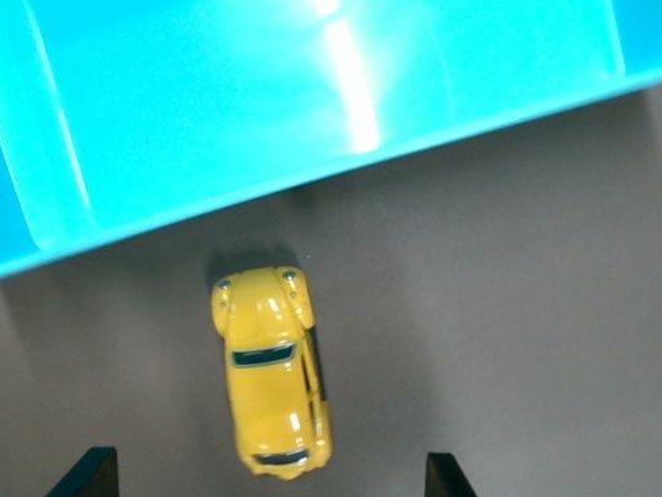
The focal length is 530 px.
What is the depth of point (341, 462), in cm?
27.8
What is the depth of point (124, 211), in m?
0.265
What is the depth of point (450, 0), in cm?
24.4
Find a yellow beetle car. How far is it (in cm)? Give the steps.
Position in the image: (261, 305)
Endpoints: (254, 269), (293, 477)
Span in the image = sqrt((293 - 254)^2 + (477 - 269)^2) = 212 px
True span: about 10.3 cm
Depth = focal length * true span / span in the image = 530 * 10.3 / 212 = 25.8 cm
